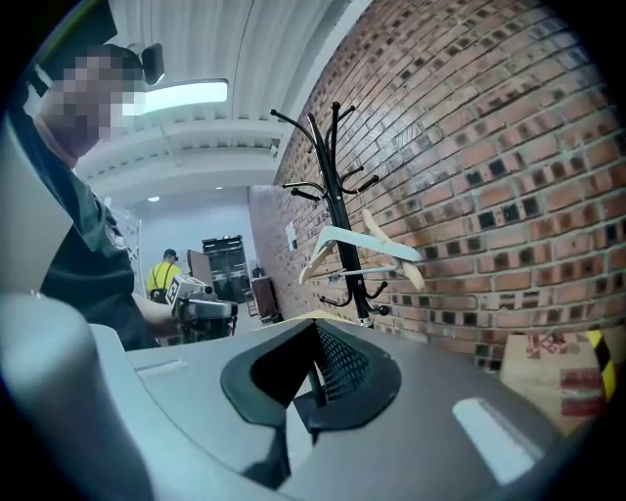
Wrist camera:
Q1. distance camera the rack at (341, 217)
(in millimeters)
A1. 419 millimeters

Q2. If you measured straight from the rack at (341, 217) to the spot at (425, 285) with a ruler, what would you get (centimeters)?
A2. 40.8 centimeters

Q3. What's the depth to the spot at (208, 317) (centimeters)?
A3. 22.5 centimeters

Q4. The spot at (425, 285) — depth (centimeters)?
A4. 46.7 centimeters

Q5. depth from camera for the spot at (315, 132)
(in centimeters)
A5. 45.8 centimeters

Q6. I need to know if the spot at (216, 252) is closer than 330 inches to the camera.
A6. yes

